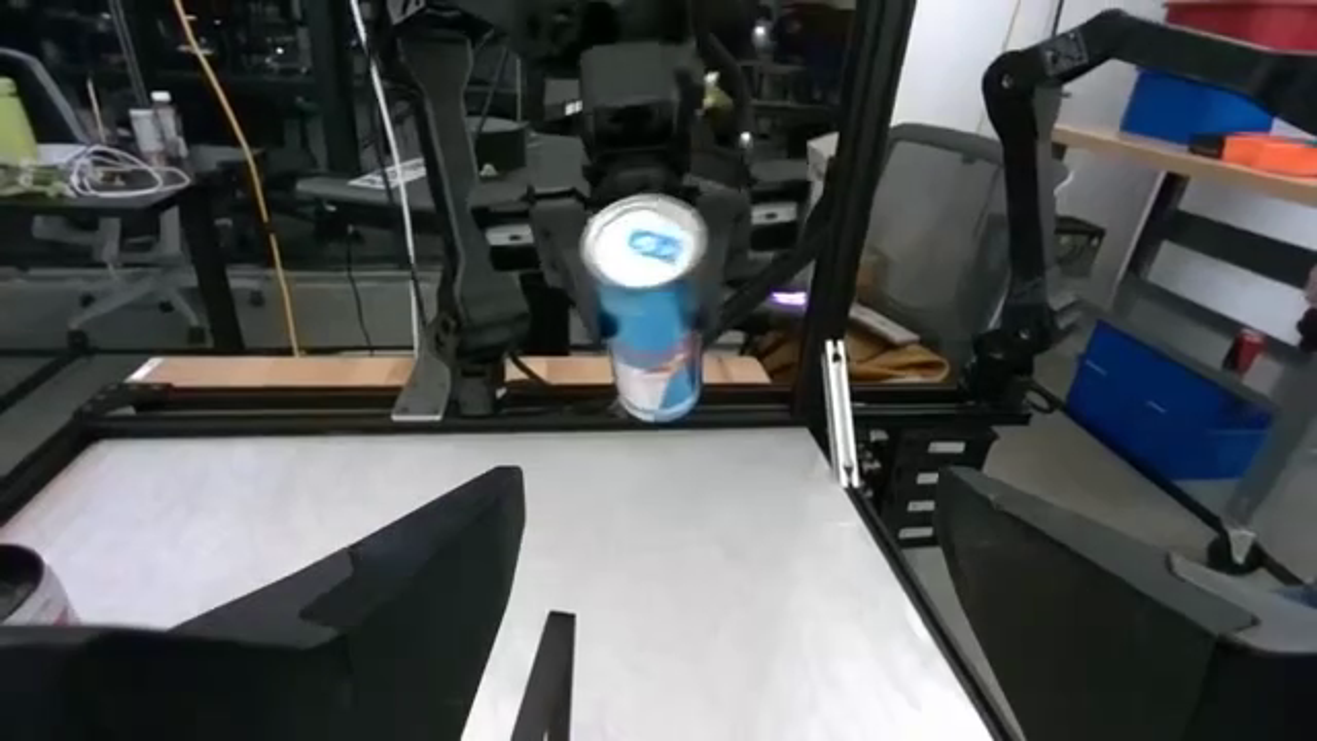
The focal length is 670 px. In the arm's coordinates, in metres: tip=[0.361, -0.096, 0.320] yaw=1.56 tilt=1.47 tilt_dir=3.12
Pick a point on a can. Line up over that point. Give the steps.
Can: at (647, 235)
Spot straight below the gripper: below the picture
Error right in the picture ≈ -0.018 m
Error up in the picture ≈ 0.215 m
Picture right, in the arm's axes = (cos(yaw), sin(yaw)) = (cos(1.56), sin(1.56)) = (0.011, 1.000)
Picture up, in the arm's axes = (-sin(yaw), cos(yaw)) = (-1.000, 0.011)
Move = error right × picture right + error up × picture up = -0.018 × (0.011, 1.000) + 0.215 × (-1.000, 0.011) = (-0.215, -0.016) m
Goal = tip + move = (0.361, -0.096) + (-0.215, -0.016) = (0.146, -0.112) m
Distance to move = √((-0.215)² + (-0.016)²) = 0.216 m
Already lined up (within 0.02 m)? 0.216 ≥ 0.02, so no
